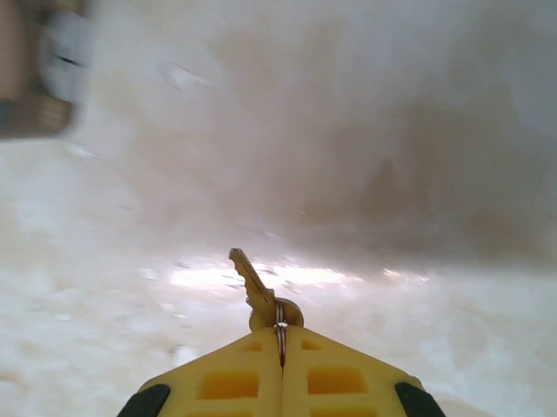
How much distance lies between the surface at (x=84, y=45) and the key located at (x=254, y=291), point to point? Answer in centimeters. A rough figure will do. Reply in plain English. approx 11cm
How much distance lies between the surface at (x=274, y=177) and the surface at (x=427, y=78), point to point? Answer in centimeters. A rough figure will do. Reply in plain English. approx 6cm
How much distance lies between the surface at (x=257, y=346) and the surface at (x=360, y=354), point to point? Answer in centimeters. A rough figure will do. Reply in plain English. approx 2cm
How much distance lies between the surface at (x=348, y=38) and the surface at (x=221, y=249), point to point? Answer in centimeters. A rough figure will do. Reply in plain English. approx 8cm
